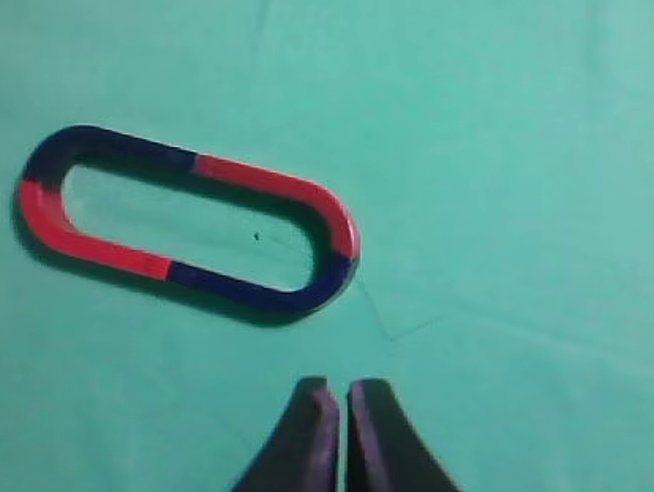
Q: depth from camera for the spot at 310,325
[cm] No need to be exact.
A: 39
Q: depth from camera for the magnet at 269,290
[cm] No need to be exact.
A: 38
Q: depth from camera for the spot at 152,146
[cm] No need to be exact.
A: 40
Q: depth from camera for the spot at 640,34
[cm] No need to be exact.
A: 36
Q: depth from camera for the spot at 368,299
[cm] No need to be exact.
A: 38
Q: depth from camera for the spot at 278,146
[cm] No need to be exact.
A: 39
